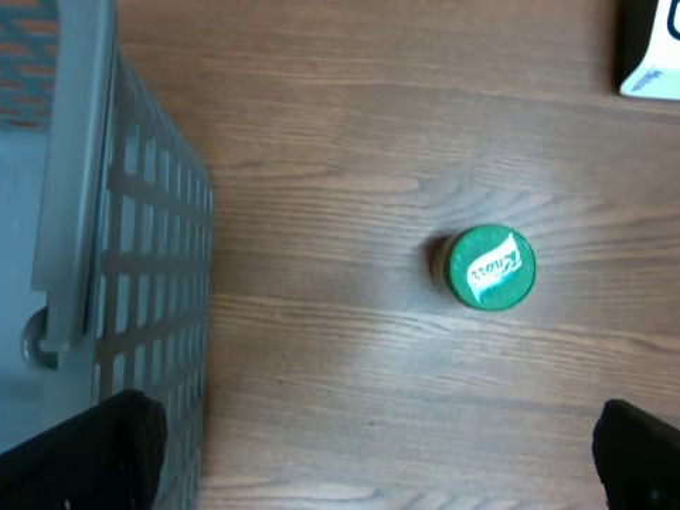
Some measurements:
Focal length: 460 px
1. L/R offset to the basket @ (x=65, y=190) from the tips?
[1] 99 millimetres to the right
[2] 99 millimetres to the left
[2]
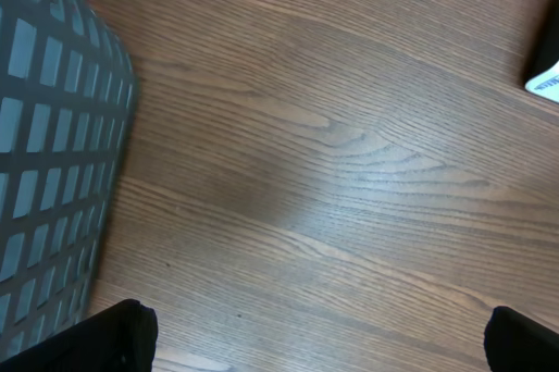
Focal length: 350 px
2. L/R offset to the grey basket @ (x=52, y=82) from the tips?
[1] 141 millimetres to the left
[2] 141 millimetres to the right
[1]
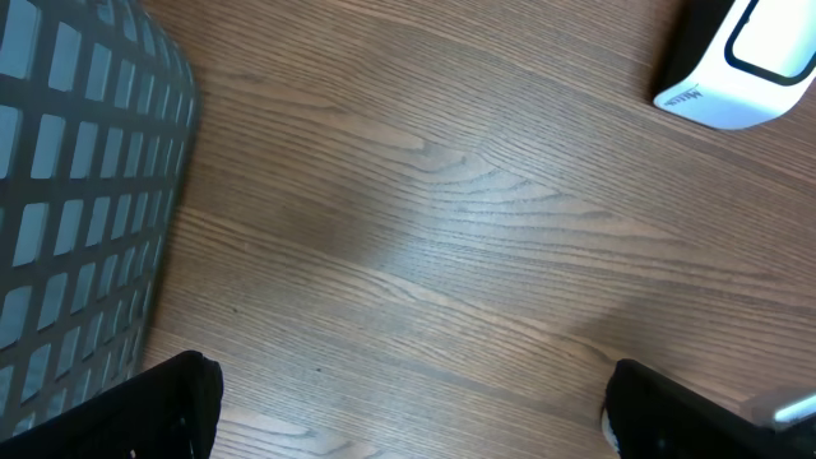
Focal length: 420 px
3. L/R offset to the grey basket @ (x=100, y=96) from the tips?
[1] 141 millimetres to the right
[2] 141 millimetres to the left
[2]
